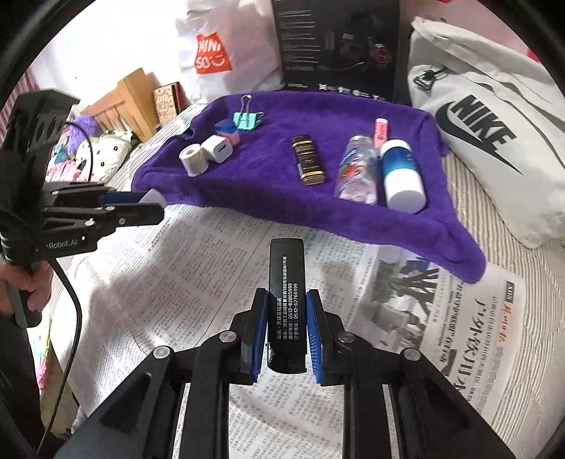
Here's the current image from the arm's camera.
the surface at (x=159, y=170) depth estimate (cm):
23.0
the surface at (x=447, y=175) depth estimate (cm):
21.0
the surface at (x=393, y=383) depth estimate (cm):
6.2
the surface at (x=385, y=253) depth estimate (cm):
17.2
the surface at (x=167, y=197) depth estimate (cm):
23.3
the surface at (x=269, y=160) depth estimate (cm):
24.4
